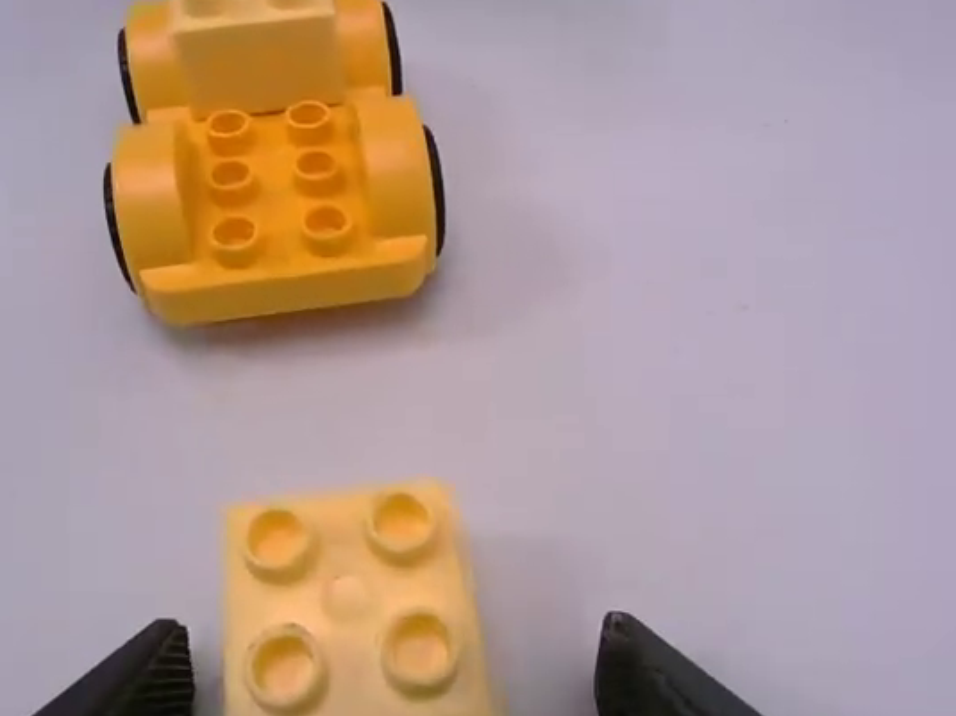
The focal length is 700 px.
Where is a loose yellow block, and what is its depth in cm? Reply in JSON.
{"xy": [349, 675], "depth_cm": 8.2}
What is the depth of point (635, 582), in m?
0.11
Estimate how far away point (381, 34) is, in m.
0.15
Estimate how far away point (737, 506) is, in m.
0.12
